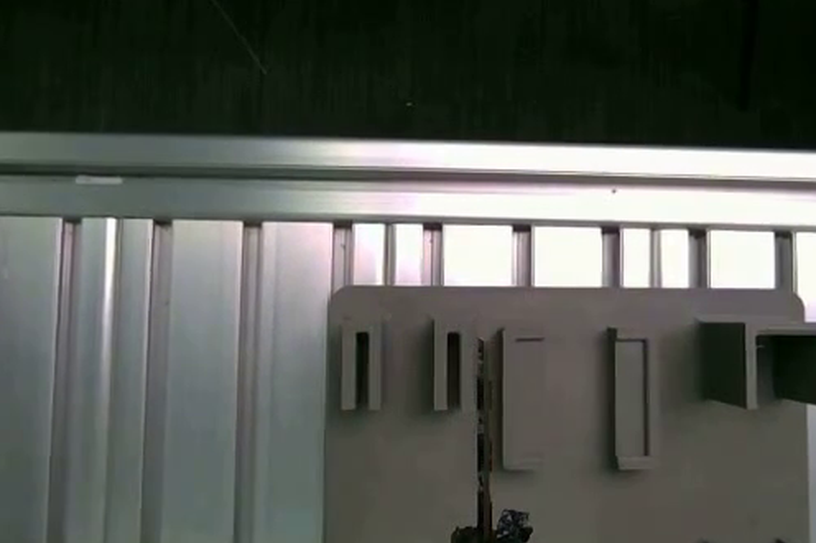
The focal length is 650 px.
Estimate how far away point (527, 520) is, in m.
0.271
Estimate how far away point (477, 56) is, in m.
1.119
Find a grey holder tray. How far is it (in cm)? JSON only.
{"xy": [650, 423], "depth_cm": 26.6}
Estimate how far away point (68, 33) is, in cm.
110.4
